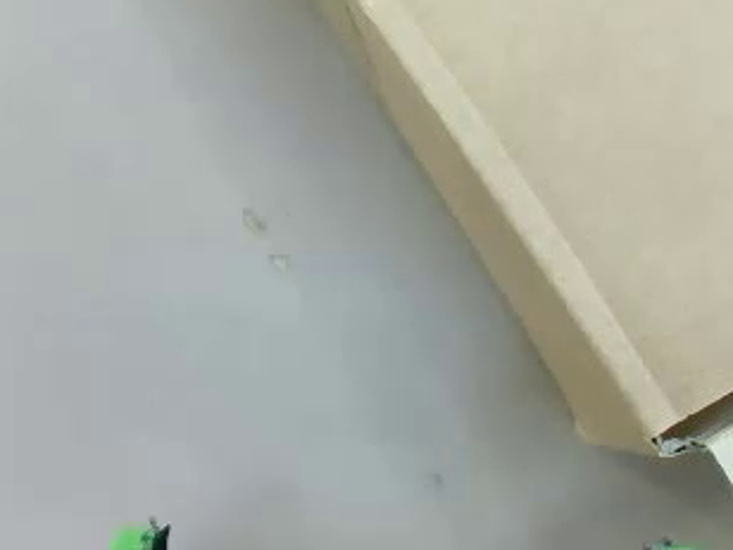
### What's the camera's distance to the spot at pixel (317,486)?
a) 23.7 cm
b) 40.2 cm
a) 23.7 cm

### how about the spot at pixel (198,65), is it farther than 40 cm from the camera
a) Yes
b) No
b) No

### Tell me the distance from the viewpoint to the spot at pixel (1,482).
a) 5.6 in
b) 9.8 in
b) 9.8 in

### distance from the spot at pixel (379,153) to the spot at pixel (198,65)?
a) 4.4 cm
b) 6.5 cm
b) 6.5 cm

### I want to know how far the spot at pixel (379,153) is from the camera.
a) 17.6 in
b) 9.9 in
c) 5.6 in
b) 9.9 in

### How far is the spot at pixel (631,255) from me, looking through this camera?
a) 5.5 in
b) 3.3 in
a) 5.5 in

